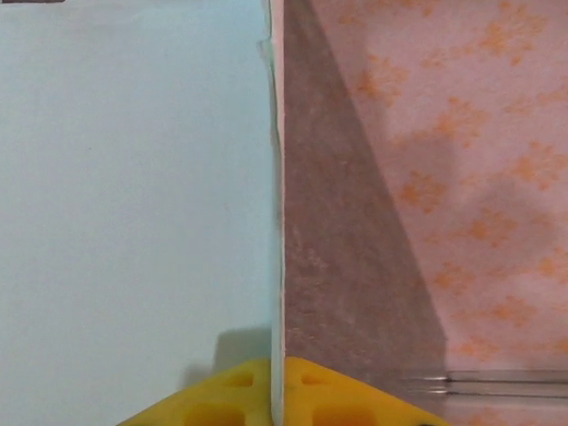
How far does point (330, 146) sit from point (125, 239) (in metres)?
0.305

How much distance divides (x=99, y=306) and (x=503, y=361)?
2.194ft

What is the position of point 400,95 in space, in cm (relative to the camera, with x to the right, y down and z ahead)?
(12.3, -12.4, 45.4)

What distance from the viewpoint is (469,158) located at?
0.470 m

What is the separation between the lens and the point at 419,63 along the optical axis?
1.407ft

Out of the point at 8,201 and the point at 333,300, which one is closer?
the point at 8,201

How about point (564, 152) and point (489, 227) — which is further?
point (489, 227)

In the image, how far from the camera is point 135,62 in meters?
0.119

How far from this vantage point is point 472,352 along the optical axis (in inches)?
25.22

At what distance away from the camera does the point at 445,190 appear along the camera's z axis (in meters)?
0.502

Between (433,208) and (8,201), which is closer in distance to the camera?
(8,201)

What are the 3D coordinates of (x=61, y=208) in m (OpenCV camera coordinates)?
(-0.060, -0.001, 0.113)

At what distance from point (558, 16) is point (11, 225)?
43.8cm

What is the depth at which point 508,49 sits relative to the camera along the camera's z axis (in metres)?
0.396

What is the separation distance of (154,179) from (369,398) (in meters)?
0.076

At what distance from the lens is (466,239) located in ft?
1.738

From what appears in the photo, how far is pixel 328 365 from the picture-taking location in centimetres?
31.6

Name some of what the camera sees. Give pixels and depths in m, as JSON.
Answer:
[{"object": "paper box", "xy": [98, 232], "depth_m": 0.112}]
